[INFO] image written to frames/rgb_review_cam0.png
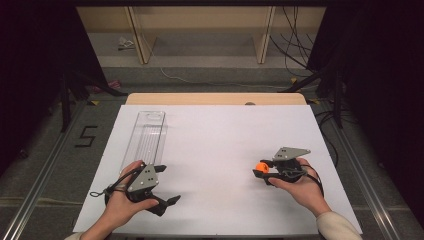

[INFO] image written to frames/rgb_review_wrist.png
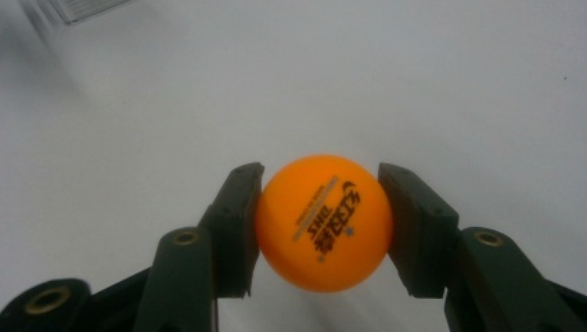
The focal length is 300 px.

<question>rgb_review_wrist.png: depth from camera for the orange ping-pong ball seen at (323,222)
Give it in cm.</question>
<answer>~7.5cm</answer>
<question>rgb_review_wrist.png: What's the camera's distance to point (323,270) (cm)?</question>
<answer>~7.4cm</answer>
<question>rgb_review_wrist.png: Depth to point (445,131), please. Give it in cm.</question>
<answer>~19.3cm</answer>
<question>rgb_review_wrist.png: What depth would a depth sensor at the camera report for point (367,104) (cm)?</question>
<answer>~21.0cm</answer>
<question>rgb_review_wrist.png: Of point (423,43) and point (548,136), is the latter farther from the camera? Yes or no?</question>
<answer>no</answer>
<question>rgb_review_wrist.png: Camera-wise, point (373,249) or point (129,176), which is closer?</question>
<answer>point (373,249)</answer>
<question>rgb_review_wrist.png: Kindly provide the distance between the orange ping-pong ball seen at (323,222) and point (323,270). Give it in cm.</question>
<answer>~1.2cm</answer>
